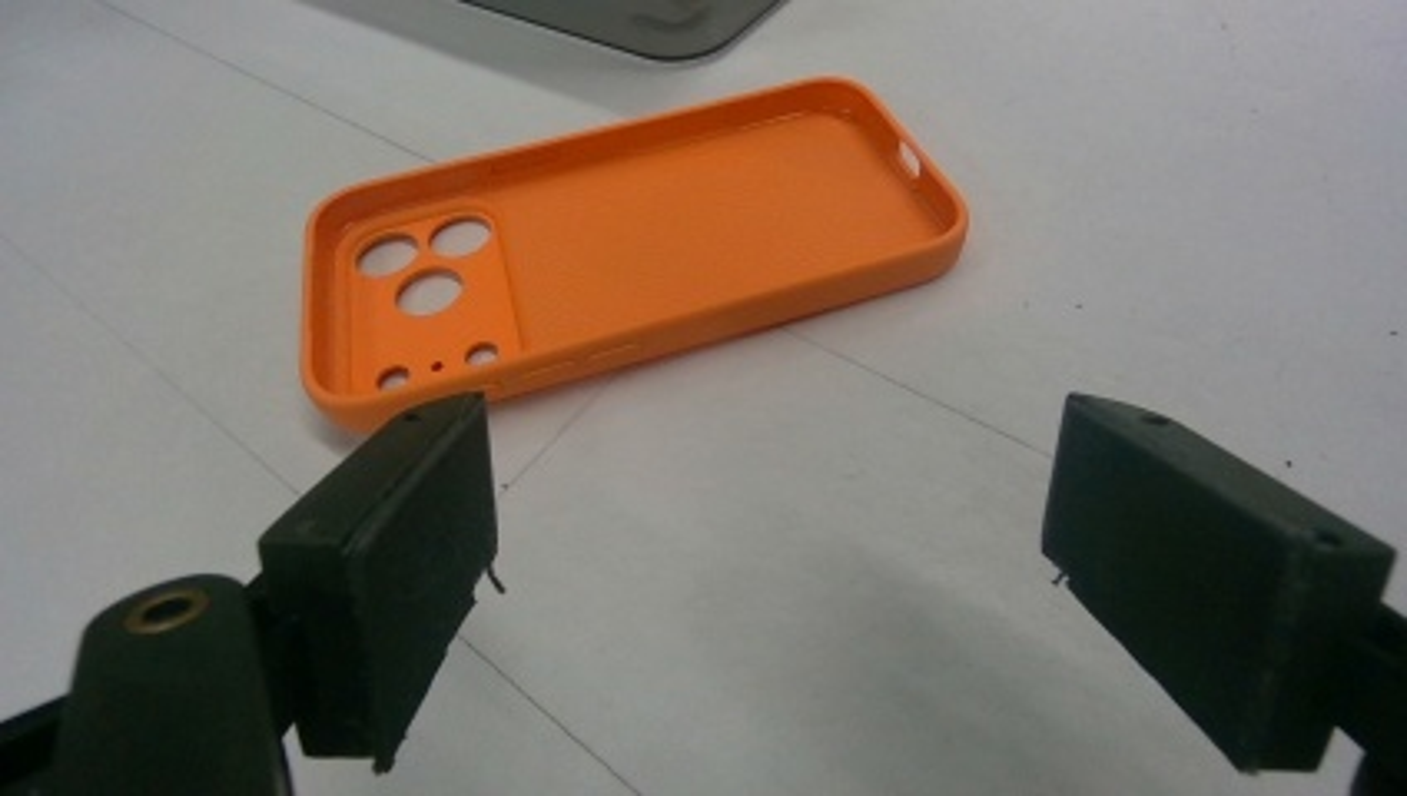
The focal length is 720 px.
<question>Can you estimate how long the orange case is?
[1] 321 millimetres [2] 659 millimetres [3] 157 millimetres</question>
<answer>3</answer>
